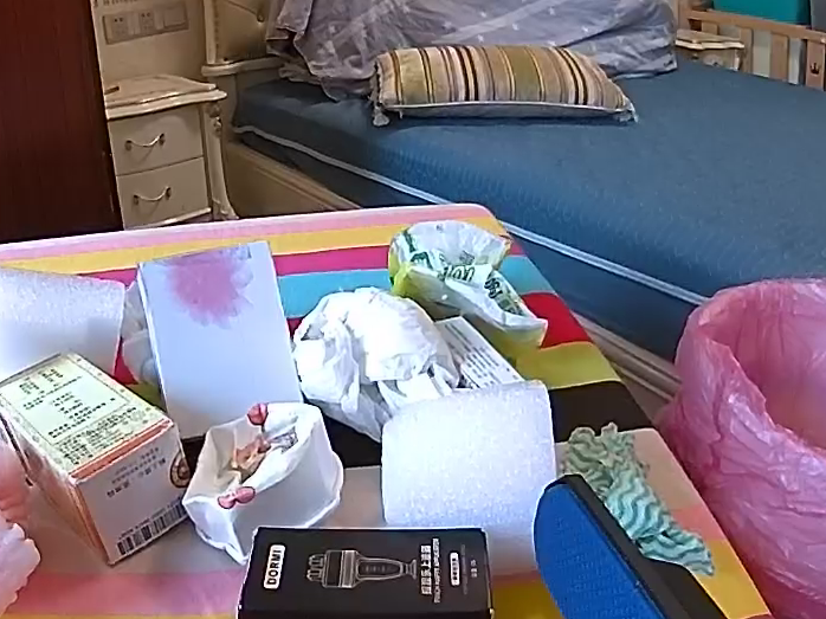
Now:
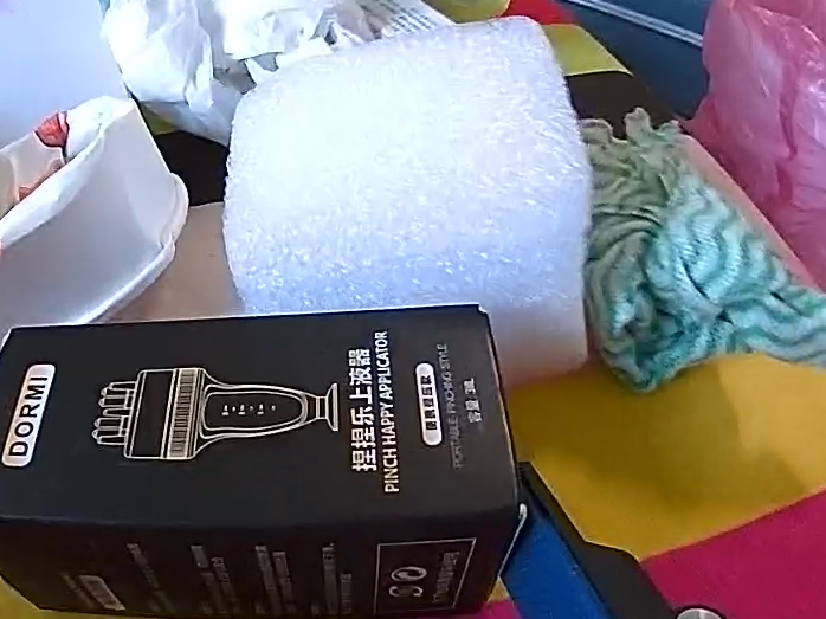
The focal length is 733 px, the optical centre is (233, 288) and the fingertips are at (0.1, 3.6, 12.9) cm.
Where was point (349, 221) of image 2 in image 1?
[443, 492]
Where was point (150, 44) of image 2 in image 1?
[324, 368]
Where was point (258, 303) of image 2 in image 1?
[391, 525]
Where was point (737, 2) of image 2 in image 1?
[699, 330]
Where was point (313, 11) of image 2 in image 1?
[422, 355]
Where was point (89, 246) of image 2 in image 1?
[299, 493]
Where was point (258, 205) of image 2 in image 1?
[398, 480]
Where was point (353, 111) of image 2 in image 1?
[446, 433]
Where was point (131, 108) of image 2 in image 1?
[316, 411]
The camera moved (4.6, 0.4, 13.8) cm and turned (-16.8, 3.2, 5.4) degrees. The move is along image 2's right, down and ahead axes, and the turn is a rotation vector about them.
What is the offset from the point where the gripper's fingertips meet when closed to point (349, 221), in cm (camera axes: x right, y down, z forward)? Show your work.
Same point in image 1: (443, 492)
Lens distortion: too large to triangulate
Depth ~ 13.1 cm
Right of the camera = (x - centre x) * depth / focal length = (349 - 233) * 13.1 / 733 = 2.1 cm
Down from the camera = (y - centre y) * depth / focal length = (221 - 288) * 13.1 / 733 = -1.2 cm
From the fingertips = (right, down, depth) - fingertips = (2.1, -1.2, 13.1) - (0.1, 3.6, 12.9) = (2.0, -4.8, 0.2) cm
Between the fingers? no
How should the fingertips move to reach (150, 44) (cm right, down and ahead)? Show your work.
Same point in image 1: (324, 368)
Lens distortion: small
With the camera's turn undone = (324, 368) rotated by (16.8, -3.2, -5.4) degrees = (280, 144)
Shift in x = 280 - 150 = 130 px
Pixels from centre = 280 - 233 = 47 px
Depth = (focal length * move right - pixels from centre * move ahead) / shift = (733 * 4.6 - 47 * 13.8) / 130 = (3371.8 - 648.6) / 130 = 2723.2 / 130 = 20.9 cm
Right of the camera ~ -2.5 cm
Down from the camera ~ -7.3 cm
From the fingertips = (right, down, depth) - fingertips = (-2.5, -7.3, 20.9) - (0.1, 3.6, 12.9) = (-2.6, -10.9, 8.0) cm
Between the fingers? no
